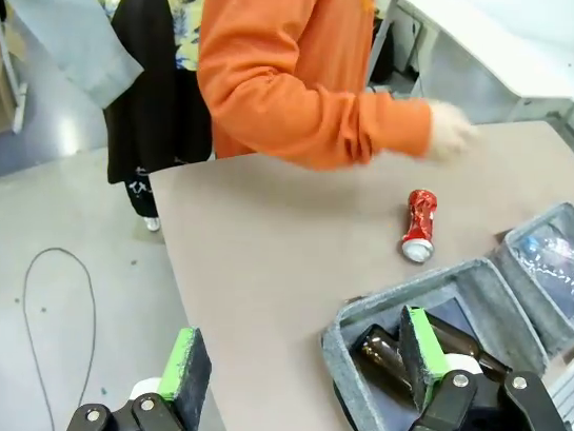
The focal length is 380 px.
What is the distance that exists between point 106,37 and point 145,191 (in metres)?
0.629

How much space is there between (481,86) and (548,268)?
1868 millimetres

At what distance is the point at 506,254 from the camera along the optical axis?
21.69 inches

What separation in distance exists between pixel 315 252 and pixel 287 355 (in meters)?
0.169

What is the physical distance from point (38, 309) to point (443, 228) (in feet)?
4.503

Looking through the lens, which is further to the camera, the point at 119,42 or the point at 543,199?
the point at 543,199

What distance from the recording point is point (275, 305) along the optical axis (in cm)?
51.5

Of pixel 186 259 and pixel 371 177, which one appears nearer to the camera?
pixel 186 259

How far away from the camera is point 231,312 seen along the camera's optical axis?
0.497 meters

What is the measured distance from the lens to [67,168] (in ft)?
5.267

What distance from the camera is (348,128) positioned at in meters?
0.488

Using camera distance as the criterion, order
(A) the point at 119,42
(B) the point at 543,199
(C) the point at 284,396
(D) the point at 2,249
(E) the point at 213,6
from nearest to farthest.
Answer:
(C) the point at 284,396 < (E) the point at 213,6 < (A) the point at 119,42 < (B) the point at 543,199 < (D) the point at 2,249

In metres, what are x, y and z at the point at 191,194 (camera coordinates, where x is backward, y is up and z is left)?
(-0.602, 0.034, 0.154)

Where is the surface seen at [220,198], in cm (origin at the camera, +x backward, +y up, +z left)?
(-60.7, 2.7, 10.6)

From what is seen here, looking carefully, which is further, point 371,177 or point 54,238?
point 54,238

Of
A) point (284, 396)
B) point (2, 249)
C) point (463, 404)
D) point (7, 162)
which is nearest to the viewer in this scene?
point (463, 404)

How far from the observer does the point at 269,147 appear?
0.514 m

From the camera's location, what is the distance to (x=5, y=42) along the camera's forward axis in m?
1.482

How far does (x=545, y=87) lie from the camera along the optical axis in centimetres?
127.1

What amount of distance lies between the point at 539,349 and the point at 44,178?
6.234 ft

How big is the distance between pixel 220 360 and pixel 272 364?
2.61 inches

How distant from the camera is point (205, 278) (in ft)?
1.706

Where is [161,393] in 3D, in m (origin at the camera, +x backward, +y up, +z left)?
(-0.101, -0.052, 0.037)
